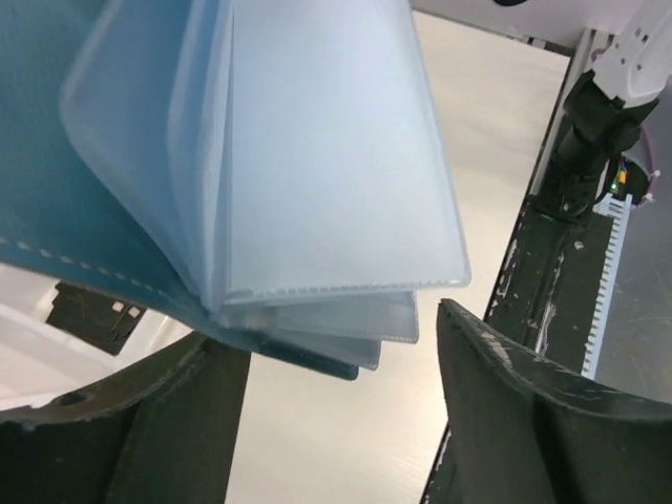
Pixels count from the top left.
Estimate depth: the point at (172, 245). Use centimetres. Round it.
9 centimetres or so.
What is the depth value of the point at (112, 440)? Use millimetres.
Its depth is about 62 millimetres.
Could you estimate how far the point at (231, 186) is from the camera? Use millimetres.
About 100 millimetres from the camera.
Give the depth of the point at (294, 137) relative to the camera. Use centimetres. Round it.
11 centimetres, roughly.
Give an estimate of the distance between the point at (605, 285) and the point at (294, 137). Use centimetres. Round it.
Best guess: 55 centimetres.
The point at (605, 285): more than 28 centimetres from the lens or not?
Yes
